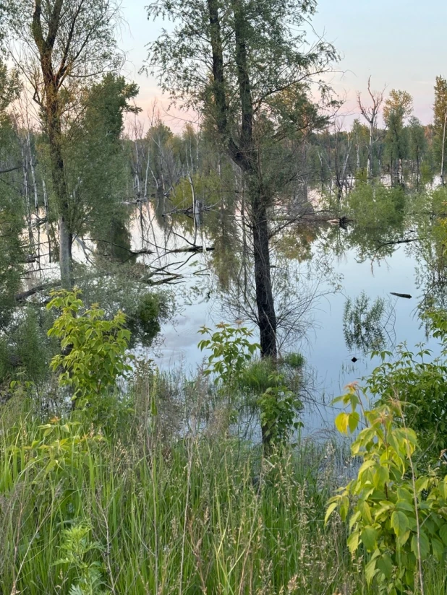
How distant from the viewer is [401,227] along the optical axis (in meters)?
33.8

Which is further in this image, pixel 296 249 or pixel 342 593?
pixel 296 249

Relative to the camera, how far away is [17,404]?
570 centimetres

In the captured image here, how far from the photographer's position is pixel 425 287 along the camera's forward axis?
760 inches

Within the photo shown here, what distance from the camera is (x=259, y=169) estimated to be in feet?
40.0

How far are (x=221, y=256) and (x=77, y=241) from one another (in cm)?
572

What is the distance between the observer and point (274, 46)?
39.8 feet

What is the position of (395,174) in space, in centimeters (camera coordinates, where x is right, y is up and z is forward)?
(2360, 1694, 7500)

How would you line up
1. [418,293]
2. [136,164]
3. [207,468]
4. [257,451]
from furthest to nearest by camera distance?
[136,164] > [418,293] > [257,451] > [207,468]

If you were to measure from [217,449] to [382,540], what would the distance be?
2106 mm

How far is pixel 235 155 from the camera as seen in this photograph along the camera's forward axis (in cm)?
1277

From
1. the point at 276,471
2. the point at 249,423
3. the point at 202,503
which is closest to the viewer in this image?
the point at 202,503

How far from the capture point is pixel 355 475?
6.14 meters

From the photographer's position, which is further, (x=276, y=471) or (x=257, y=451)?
(x=257, y=451)

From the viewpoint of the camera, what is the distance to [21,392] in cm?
620

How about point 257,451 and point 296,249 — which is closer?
point 257,451

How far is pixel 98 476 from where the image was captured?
3281mm

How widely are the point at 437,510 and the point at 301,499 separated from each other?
0.91 metres

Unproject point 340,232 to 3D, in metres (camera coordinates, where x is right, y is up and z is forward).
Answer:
(7.68, 4.31, 35.91)

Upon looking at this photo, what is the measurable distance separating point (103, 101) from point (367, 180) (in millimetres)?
33307

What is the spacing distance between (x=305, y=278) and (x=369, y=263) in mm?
6424

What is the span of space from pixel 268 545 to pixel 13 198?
11405 millimetres

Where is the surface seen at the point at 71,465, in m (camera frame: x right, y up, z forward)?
(-0.92, -1.02, 3.30)
